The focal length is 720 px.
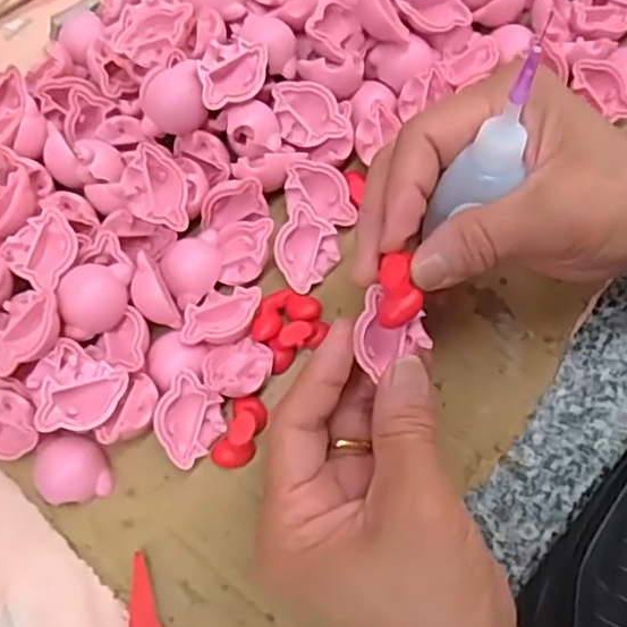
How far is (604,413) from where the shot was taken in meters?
0.31

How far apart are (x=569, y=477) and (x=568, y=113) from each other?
5.83 inches

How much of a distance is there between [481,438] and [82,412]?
164mm

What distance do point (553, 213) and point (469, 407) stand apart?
103 mm

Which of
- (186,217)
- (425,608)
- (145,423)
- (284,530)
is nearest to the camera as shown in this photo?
(425,608)

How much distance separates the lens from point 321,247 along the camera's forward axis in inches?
12.66

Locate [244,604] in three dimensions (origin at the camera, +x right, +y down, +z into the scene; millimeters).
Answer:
(-27, 115, 283)

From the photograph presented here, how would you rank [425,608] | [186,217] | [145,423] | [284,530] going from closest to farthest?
[425,608] < [284,530] < [145,423] < [186,217]

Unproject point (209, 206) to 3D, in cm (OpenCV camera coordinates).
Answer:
(-4.7, -4.8, 32.2)

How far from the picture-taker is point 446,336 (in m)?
0.32

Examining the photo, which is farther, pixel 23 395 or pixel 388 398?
pixel 23 395

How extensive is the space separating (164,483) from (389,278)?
0.13 m

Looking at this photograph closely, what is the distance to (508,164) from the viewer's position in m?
0.24

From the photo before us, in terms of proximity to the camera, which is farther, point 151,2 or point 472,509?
point 151,2

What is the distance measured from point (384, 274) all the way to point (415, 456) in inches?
2.52

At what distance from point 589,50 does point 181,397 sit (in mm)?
249

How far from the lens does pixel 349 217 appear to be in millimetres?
330

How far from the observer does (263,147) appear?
32.3cm

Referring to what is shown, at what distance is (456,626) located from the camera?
218mm

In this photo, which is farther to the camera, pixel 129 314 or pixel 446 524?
pixel 129 314

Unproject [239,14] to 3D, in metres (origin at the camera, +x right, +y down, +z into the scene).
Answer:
(-0.035, -0.141, 0.339)

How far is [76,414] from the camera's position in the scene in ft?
0.94

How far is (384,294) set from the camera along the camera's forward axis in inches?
9.94
